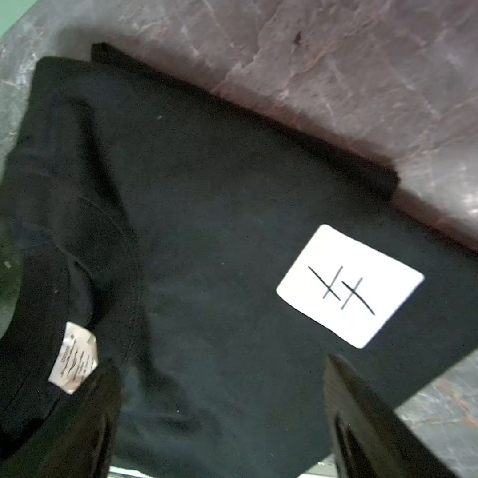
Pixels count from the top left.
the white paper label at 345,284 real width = 5.1 centimetres
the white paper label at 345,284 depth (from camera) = 14.3 centimetres
